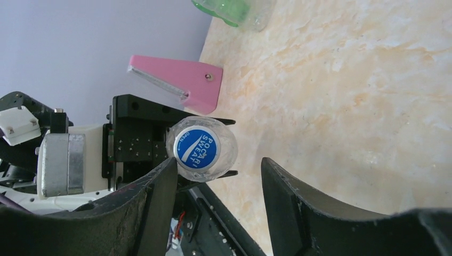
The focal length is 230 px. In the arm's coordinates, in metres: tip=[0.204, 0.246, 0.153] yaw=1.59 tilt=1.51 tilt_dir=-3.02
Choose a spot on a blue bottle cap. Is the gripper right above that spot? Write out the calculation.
Blue bottle cap: at (196, 149)
Where the gripper would land: (219, 161)
Error right in the picture: about 0.001 m
Error up in the picture: about 0.003 m
Picture right, in the arm's axes = (cos(yaw), sin(yaw)) = (cos(1.59), sin(1.59)) = (-0.019, 1.000)
Picture up, in the arm's axes = (-sin(yaw), cos(yaw)) = (-1.000, -0.019)
Move = error right * picture right + error up * picture up = 0.001 * (-0.019, 1.000) + 0.003 * (-1.000, -0.019) = (-0.003, 0.001) m
Target = tip + move = (0.204, 0.246) + (-0.003, 0.001) = (0.201, 0.247) m
Length of the move = sqrt((-0.003)^2 + 0.001^2) = 0.003 m
Lined up (within 0.02 m)? 0.003 < 0.02, so yes
